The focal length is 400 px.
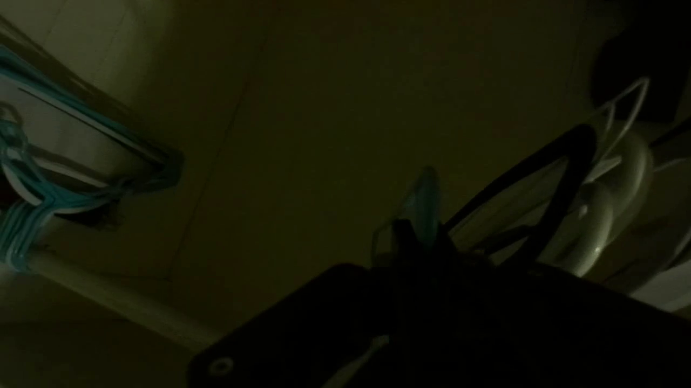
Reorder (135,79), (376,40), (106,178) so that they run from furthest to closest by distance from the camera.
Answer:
(376,40), (135,79), (106,178)

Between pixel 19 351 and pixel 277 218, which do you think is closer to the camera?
pixel 19 351

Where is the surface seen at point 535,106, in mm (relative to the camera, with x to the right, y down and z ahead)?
(352, -168, 743)

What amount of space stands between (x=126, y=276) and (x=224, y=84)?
442 mm

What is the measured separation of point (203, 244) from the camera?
86.9 centimetres

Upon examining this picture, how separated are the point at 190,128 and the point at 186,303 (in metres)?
0.372

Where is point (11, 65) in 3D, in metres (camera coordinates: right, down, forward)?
(-0.354, -0.138, 0.417)

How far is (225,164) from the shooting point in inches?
35.39

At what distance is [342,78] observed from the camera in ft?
2.844

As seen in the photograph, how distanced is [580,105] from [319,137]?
0.503 meters

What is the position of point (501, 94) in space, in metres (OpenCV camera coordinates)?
(0.297, -0.198, 0.766)

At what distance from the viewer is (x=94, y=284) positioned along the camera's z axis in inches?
18.05

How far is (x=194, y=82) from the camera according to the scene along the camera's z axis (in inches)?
31.03

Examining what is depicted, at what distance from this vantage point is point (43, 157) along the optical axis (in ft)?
1.681

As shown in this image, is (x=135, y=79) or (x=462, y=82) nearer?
(x=135, y=79)

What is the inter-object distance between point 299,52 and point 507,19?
447mm

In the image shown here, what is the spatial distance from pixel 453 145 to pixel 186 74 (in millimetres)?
535

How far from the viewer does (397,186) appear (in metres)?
0.783

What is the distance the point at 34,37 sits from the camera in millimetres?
522

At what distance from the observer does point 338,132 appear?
841 mm

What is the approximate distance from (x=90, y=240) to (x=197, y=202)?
252 mm

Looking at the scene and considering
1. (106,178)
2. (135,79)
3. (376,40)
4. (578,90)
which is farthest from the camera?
(376,40)

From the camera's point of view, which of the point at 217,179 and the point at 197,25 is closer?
the point at 197,25
